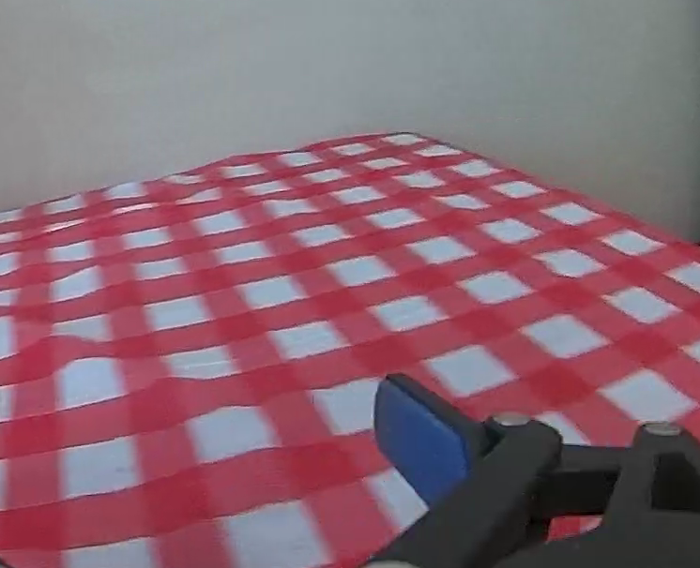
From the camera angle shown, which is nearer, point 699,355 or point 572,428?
point 572,428

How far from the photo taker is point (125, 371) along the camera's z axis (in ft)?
1.06

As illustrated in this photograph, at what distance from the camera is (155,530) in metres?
0.23

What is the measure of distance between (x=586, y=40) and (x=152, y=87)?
0.53 m

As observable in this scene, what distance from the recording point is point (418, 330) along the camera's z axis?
1.145ft

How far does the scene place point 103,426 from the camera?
285 millimetres

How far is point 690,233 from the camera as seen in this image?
999 millimetres

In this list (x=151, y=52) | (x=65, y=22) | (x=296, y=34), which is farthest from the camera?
(x=296, y=34)

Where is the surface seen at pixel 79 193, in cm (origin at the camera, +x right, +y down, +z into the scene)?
(-24.3, -8.1, 59.1)

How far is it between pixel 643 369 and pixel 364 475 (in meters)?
0.14

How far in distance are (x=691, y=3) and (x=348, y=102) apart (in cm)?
56.5

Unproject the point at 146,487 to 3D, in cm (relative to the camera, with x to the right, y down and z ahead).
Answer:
(-7.4, 7.9, 24.9)

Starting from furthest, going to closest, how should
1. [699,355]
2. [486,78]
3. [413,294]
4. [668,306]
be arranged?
[486,78] > [413,294] > [668,306] > [699,355]

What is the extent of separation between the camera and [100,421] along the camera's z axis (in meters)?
0.29

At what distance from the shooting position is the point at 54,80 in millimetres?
567

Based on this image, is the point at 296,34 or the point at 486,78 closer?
the point at 296,34

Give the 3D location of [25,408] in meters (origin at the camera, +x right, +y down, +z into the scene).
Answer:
(-0.148, 0.061, 0.296)

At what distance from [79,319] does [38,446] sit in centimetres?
12.0

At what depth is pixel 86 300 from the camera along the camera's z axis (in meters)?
0.40

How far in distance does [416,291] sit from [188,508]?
192mm

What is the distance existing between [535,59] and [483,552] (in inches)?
30.81

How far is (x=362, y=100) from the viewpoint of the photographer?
69.8cm
